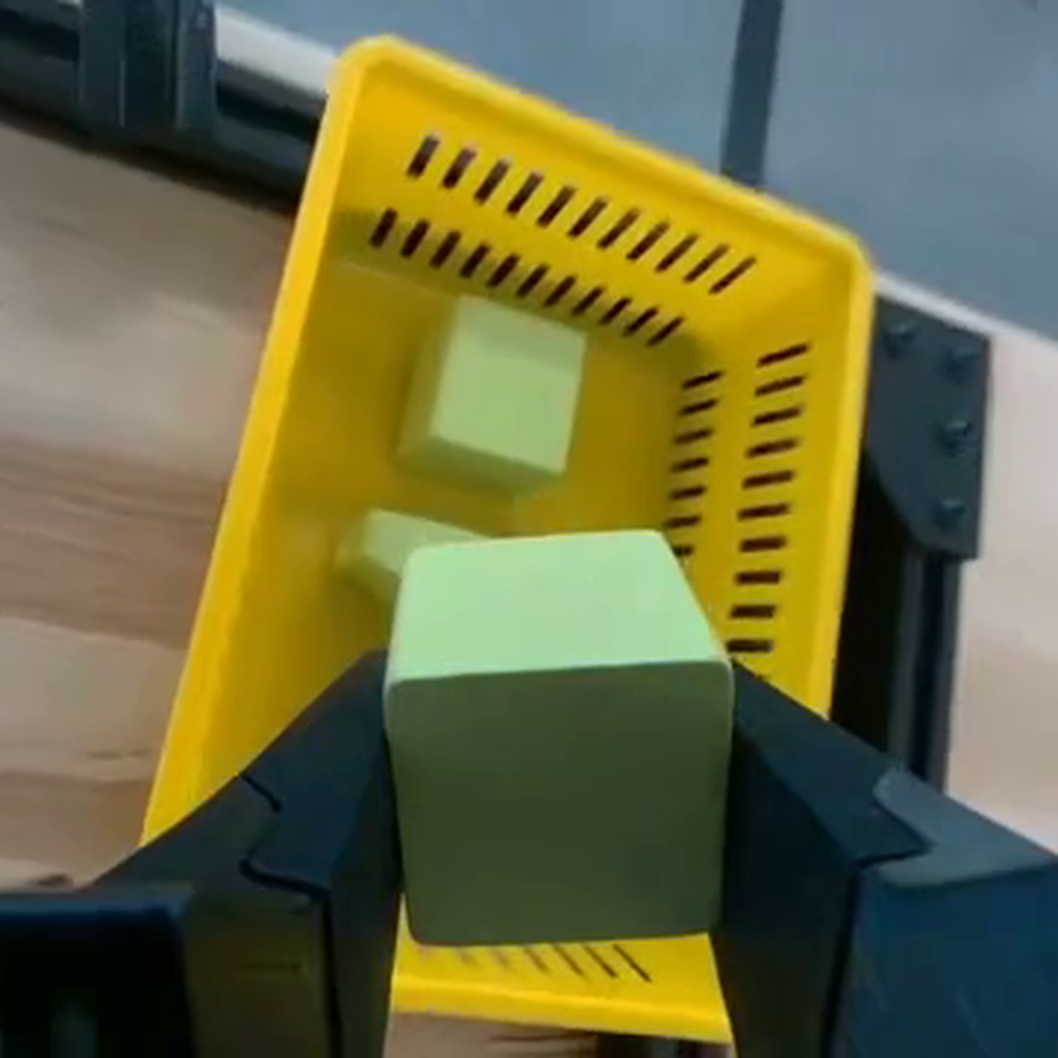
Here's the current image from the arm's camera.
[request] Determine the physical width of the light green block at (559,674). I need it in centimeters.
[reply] 3.0cm
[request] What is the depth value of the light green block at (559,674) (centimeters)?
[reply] 8.1cm
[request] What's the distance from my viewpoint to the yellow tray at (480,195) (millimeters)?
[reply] 190mm
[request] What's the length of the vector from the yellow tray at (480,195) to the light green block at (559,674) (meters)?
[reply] 0.135m
